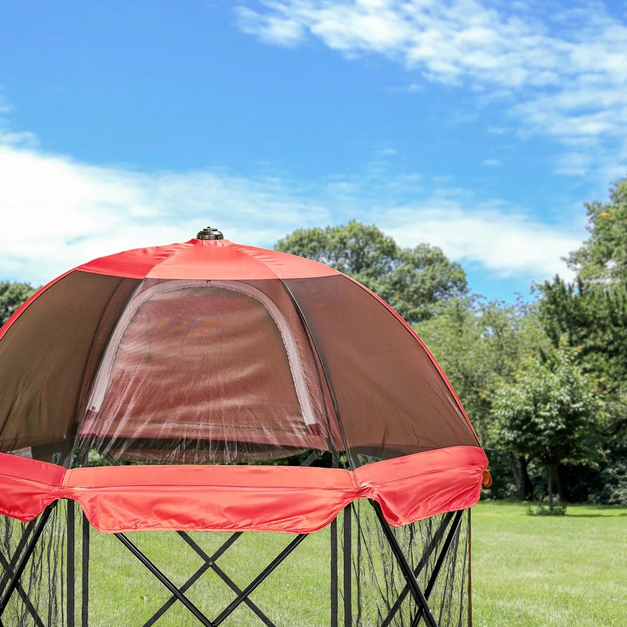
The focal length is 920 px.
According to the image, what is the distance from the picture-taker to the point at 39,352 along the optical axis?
14.7 ft

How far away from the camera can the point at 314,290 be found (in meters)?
4.44

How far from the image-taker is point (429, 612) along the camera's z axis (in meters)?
3.97

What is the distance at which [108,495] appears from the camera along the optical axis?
3345 millimetres

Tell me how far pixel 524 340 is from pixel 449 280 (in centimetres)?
1567

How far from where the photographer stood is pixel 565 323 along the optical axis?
79.9 feet

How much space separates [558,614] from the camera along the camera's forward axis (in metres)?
7.41

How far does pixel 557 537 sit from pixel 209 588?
770 cm

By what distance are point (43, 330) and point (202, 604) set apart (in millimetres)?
3590

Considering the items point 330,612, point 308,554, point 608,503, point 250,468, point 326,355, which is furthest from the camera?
point 608,503

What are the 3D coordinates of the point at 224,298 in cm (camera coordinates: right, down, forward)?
(-52, -8, 534)

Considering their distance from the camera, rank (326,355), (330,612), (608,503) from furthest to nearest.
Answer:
(608,503) → (330,612) → (326,355)

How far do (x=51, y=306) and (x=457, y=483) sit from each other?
2.10 metres

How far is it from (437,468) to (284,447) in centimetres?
180

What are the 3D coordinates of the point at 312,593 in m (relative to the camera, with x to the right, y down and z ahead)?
(-0.01, 2.45, 7.98)

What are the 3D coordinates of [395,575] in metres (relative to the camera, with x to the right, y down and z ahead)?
(0.39, 1.27, 4.47)

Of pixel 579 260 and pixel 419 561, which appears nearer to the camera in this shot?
pixel 419 561

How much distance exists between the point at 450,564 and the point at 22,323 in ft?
7.84

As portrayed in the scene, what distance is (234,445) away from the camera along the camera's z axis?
18.5 ft

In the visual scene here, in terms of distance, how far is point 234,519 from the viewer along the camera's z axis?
336 cm

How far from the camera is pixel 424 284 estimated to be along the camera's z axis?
42.7 metres

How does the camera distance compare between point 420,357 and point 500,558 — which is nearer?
point 420,357
